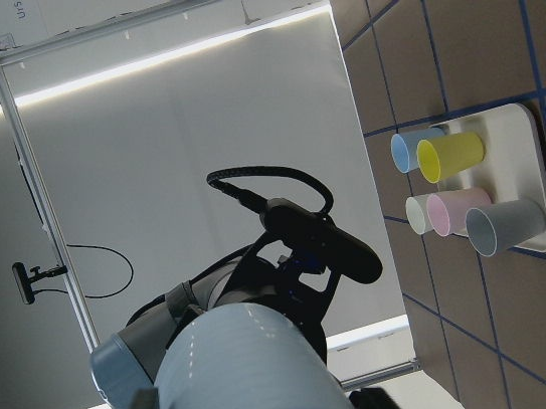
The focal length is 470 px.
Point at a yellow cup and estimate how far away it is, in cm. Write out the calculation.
Position in the image: (443, 156)
Endpoints: (447, 136), (455, 174)
Apparent size = √((455 - 447)² + (174 - 136)²) = 39 px
Real size ≈ 6.5 cm
Depth = focal length · real size / apparent size = 470 · 6.5 / 39 = 78.3 cm
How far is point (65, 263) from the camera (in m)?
1.345
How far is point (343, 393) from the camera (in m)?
0.145
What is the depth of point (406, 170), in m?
0.888
